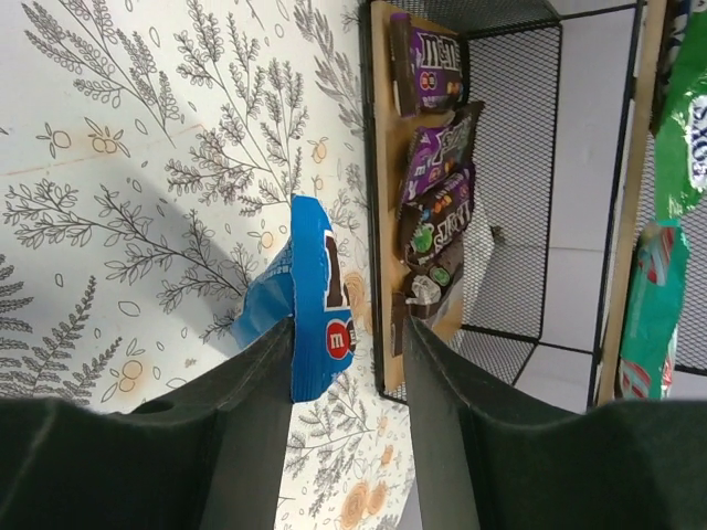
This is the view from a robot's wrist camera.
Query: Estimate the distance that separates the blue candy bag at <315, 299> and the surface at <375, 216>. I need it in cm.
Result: Around 19 cm.
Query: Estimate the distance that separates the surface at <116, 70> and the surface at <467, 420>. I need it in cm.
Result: Around 18 cm.
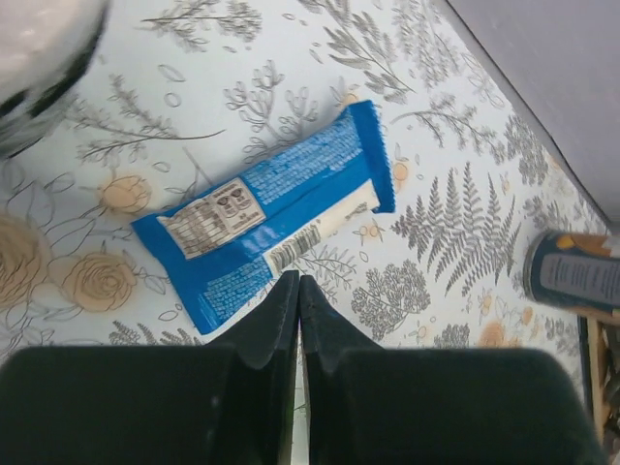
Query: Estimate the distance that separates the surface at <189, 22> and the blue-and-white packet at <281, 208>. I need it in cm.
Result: Around 9 cm.
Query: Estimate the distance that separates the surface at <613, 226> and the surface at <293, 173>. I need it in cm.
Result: Around 47 cm.
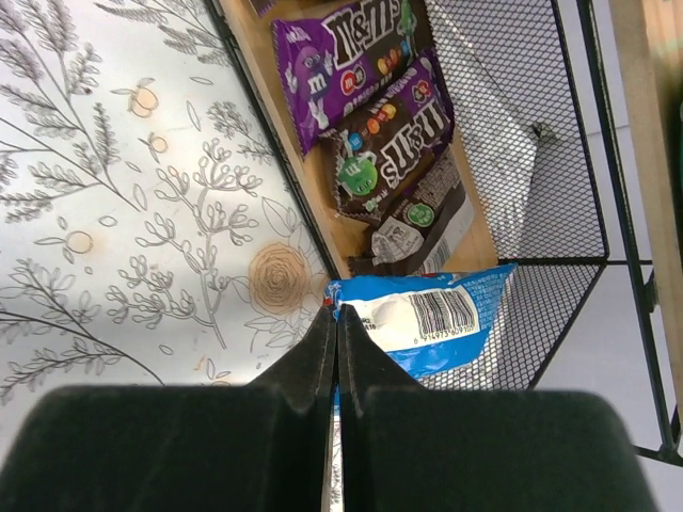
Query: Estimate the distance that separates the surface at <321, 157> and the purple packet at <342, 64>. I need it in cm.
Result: Around 5 cm.
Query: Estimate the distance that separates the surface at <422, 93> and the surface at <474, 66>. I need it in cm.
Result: Around 15 cm.
